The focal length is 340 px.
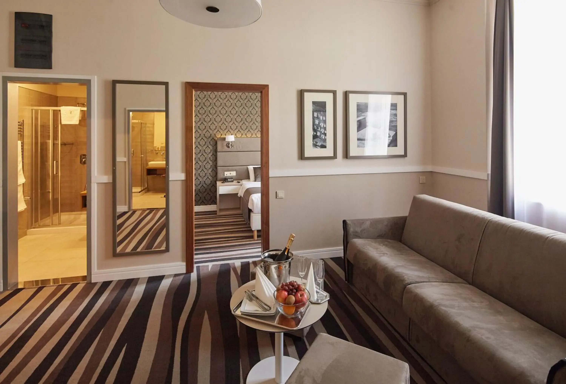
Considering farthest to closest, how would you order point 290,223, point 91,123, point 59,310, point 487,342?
1. point 290,223
2. point 91,123
3. point 59,310
4. point 487,342

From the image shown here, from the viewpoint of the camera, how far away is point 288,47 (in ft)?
13.1

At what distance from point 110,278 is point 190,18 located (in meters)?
2.94

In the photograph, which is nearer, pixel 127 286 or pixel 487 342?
pixel 487 342

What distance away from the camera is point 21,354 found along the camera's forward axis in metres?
2.33

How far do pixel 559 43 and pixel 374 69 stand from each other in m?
1.91

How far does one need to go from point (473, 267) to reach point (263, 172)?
243 cm

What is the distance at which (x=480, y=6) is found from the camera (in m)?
3.59

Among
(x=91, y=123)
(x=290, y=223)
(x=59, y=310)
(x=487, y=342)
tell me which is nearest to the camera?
(x=487, y=342)

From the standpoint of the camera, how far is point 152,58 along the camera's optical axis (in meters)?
3.63

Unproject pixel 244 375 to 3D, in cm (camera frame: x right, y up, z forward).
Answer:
(-24, -115, 213)

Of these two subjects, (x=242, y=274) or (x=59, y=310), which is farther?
(x=242, y=274)

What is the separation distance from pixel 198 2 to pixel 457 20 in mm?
3496

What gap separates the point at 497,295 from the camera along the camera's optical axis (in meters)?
2.19

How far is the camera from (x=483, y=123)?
3629mm

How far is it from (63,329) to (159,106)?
2279mm

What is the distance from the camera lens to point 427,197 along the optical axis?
332cm

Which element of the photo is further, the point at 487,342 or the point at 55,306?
the point at 55,306

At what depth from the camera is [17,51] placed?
3314 mm

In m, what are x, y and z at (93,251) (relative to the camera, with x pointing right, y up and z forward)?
(-2.02, -0.64, 3.62)

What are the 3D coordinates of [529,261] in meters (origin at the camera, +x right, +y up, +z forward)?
(1.49, -0.42, 2.06)

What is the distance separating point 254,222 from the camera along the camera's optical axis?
5.23m

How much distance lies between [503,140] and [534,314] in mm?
1896
